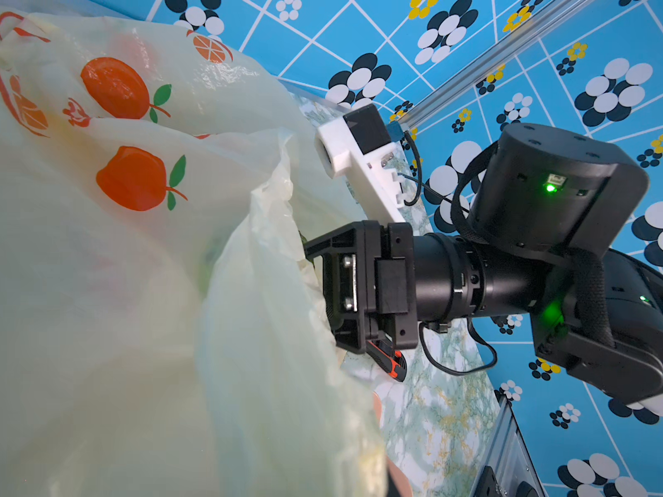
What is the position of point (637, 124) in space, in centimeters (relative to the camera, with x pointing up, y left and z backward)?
(21.8, -58.0, -48.8)

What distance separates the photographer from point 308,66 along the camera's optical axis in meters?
0.496

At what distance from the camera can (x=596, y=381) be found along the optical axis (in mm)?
163

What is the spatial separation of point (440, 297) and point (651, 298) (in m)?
0.127

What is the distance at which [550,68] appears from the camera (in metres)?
0.559

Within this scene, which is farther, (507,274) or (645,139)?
(645,139)

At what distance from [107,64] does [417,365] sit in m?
0.540

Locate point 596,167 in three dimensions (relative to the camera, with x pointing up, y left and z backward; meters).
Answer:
(0.037, -0.130, -0.129)

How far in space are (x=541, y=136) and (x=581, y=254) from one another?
0.219 ft

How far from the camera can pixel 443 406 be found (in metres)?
0.509

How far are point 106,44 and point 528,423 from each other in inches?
38.17

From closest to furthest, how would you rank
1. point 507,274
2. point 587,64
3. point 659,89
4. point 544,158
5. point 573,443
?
point 544,158 < point 507,274 < point 659,89 < point 587,64 < point 573,443

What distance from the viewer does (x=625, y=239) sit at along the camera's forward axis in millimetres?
524

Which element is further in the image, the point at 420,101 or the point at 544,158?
the point at 420,101

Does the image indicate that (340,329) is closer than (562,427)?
Yes

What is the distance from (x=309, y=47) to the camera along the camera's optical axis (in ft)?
1.499

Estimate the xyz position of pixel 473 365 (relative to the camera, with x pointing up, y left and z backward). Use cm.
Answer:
(-25.1, -33.0, -64.6)

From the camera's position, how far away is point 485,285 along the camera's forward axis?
17.7cm

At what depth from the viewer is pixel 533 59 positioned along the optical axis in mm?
574

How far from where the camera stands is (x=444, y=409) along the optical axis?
1.670ft

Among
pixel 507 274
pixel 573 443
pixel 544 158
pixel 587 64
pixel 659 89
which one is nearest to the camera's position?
pixel 544 158

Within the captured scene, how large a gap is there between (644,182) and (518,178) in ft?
0.182

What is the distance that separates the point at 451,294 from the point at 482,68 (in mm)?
680
